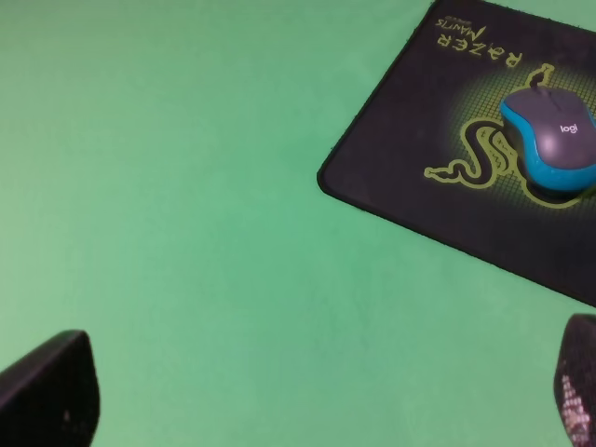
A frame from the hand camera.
Q1. Camera-to-mouse range (centimeters)? Round it.
A1. 39 cm.

